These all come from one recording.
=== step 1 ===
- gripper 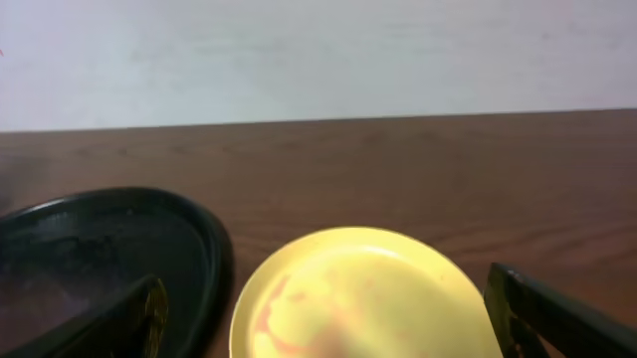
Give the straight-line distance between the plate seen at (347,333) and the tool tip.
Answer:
I'd put it at 170mm.
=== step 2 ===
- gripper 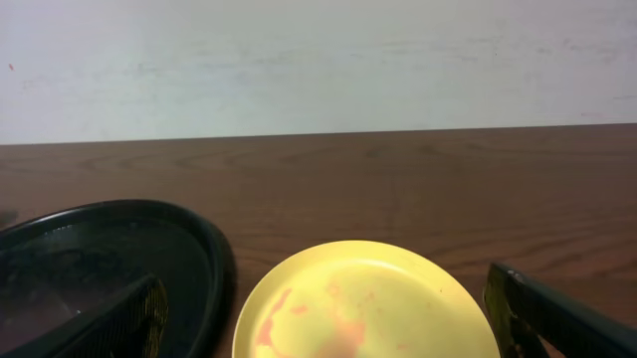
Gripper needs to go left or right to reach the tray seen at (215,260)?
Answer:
Left, I think.
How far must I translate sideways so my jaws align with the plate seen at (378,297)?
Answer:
Maybe 53mm right.
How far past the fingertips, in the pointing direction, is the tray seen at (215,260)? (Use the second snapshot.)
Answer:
191mm along the approach axis.
